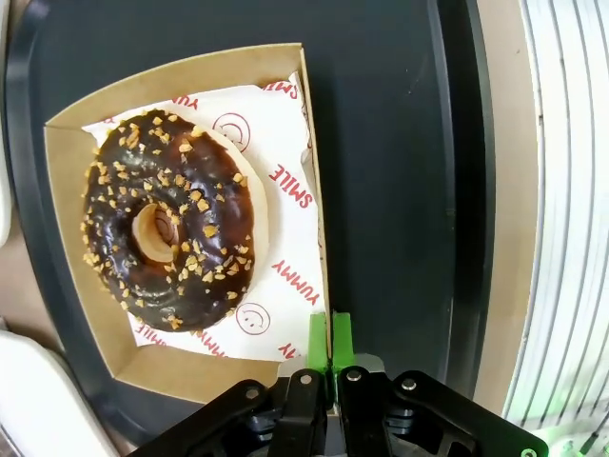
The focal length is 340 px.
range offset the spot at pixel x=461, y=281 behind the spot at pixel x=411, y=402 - 2.4 in.
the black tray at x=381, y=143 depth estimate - 5.4 in.
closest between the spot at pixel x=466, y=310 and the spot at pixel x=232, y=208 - The spot at pixel x=232, y=208.
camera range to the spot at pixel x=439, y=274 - 5.9 in.
